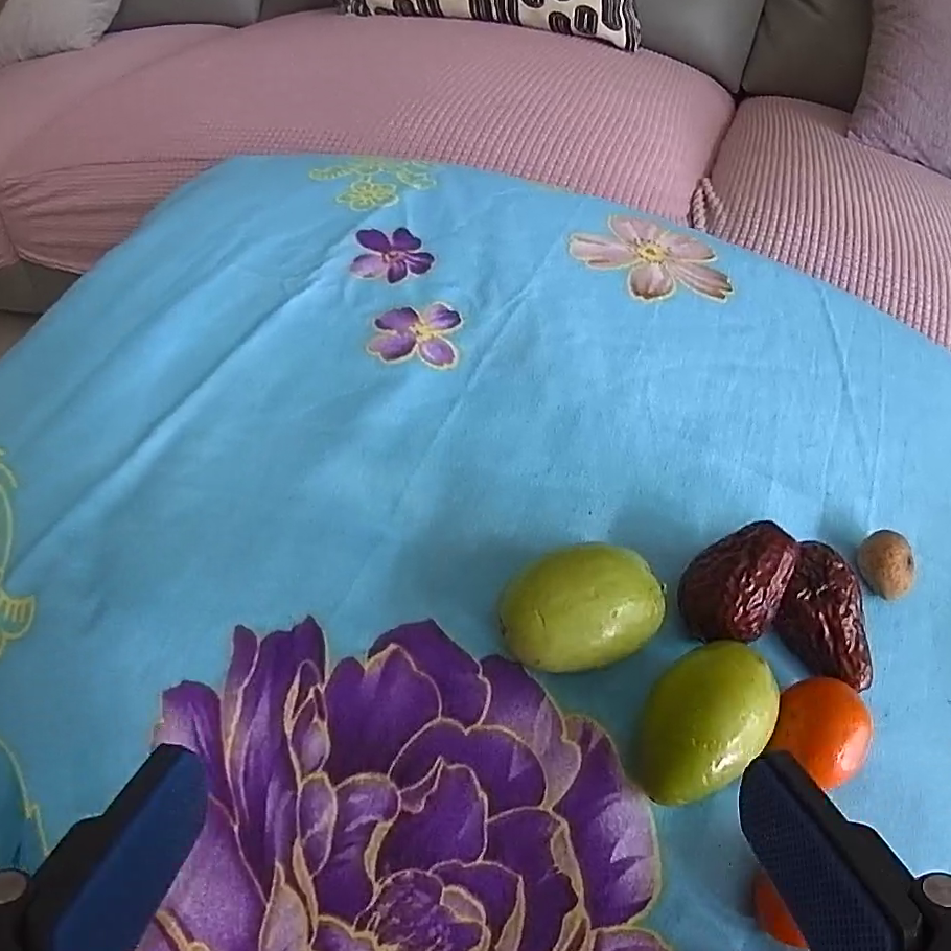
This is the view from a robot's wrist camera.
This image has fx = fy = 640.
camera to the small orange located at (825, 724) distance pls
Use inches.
Looks like 6.4 in.
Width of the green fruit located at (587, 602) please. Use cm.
4.9 cm or so.
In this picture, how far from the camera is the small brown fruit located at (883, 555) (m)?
The camera is 0.203 m from the small brown fruit located at (883, 555).
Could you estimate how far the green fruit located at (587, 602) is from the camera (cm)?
It's roughly 17.5 cm from the lens.
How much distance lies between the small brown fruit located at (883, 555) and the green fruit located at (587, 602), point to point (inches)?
Estimated: 5.0 in.
